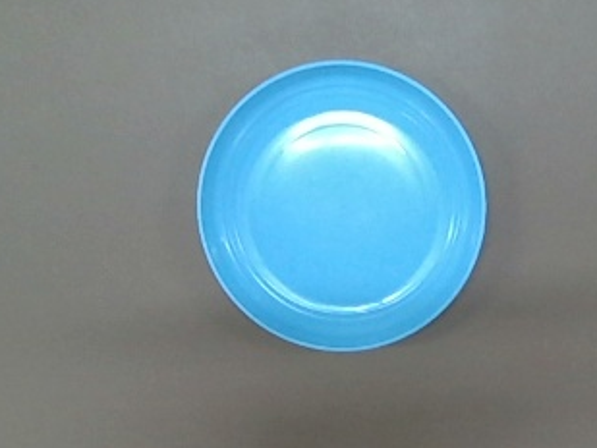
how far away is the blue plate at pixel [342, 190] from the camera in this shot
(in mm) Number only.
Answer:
521
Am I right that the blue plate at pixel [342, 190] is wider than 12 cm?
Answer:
yes
